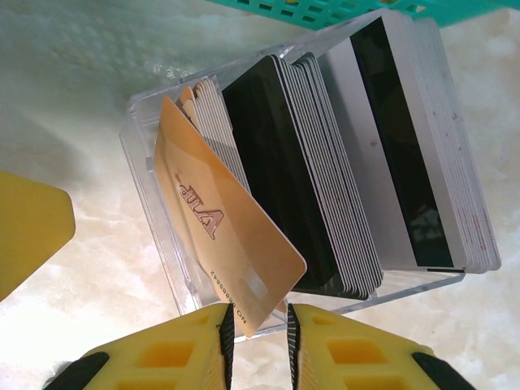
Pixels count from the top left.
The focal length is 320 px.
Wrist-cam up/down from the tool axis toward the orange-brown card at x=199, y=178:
up
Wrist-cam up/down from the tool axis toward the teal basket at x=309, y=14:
up
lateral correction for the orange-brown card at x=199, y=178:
left
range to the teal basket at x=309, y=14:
14.5 centimetres
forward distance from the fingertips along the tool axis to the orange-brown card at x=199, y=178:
3.5 centimetres
